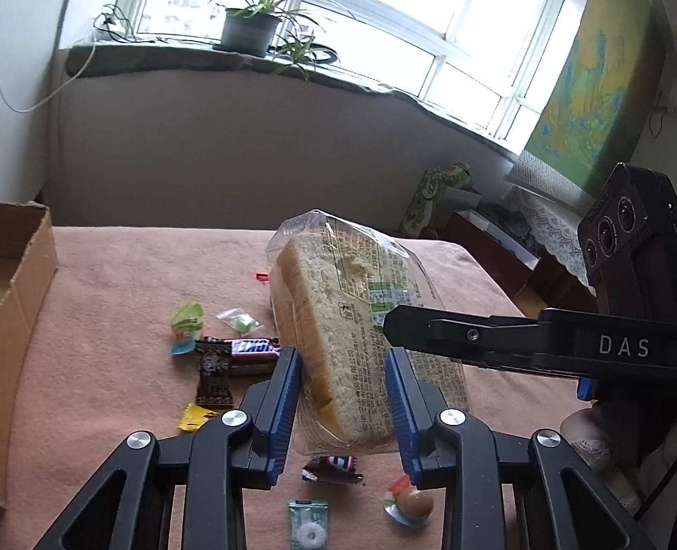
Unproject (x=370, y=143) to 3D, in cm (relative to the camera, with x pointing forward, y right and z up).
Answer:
(86.6, 8.9, 37.4)

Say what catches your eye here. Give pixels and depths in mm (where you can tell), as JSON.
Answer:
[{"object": "jelly cup", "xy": [410, 504], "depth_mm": 180}, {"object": "peach cloth", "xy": [112, 290], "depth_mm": 251}, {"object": "ring mint packet", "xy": [308, 532]}, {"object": "potted plant", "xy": [249, 26], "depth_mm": 578}]

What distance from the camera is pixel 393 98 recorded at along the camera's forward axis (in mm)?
795

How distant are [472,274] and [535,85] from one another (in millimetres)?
2178

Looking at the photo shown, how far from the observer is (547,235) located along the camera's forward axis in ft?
3.690

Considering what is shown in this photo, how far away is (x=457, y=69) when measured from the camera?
1590 millimetres

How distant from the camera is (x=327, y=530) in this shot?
162 millimetres

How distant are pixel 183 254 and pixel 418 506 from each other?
12.69 inches

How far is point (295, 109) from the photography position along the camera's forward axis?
2.349ft

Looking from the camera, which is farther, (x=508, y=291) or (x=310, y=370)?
(x=508, y=291)

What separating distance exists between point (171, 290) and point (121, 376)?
106 mm

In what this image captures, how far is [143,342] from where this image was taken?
0.746ft

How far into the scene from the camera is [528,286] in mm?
1203

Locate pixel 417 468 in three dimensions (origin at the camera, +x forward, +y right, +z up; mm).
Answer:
(67, 19, -47)

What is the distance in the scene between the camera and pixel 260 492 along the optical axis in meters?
0.172

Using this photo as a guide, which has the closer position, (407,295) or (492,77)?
(407,295)

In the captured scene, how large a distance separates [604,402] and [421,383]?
0.096m

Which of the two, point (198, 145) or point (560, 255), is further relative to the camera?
point (560, 255)
